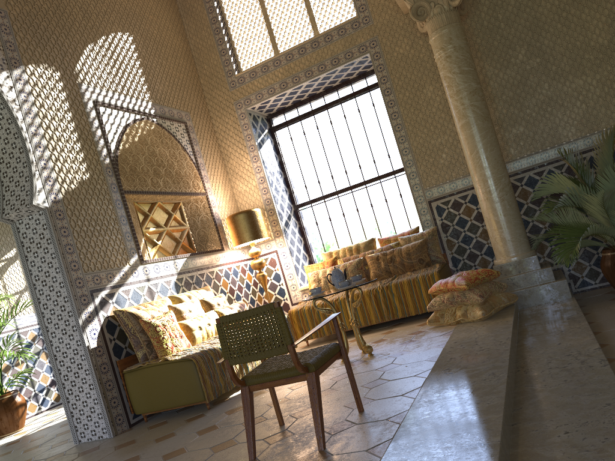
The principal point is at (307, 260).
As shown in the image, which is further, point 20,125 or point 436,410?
point 20,125

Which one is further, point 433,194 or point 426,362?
point 433,194

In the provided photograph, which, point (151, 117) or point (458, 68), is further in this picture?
point (151, 117)

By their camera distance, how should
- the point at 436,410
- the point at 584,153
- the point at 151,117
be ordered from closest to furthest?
the point at 436,410 → the point at 584,153 → the point at 151,117

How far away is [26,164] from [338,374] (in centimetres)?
487

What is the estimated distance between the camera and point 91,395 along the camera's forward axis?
6.94 metres

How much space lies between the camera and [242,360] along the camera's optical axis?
4337mm

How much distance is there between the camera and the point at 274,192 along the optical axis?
11.3 metres

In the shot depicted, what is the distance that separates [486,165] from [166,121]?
5.81m

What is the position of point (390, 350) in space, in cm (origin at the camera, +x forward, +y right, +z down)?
(716, 111, 122)

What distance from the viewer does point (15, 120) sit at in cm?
685

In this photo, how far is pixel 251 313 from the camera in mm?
4271

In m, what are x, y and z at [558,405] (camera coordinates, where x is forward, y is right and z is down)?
(4.11, 1.94, 1.12)

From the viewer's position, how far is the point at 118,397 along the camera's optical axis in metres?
7.14

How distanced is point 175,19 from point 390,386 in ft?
31.1

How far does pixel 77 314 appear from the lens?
22.6ft

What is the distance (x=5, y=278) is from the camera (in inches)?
464

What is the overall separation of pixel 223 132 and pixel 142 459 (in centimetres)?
772

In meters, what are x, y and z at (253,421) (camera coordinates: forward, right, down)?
(4.49, -0.46, 1.36)

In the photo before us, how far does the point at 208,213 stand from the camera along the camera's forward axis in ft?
34.4

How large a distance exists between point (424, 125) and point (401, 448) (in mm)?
7409

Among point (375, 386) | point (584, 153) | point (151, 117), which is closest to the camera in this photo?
point (375, 386)

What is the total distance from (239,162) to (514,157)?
217 inches
